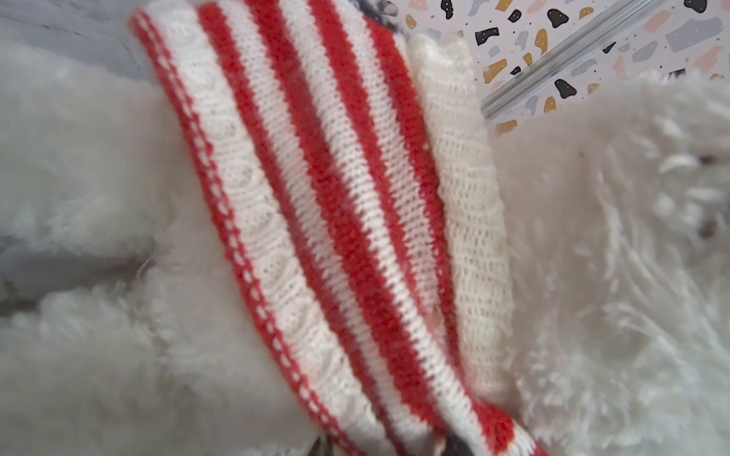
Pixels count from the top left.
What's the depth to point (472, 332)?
8.8 centimetres

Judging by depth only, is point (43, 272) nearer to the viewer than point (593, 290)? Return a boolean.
False

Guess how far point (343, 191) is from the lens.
8.7 centimetres

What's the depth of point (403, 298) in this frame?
8.4 centimetres

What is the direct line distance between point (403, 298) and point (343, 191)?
2.7 centimetres

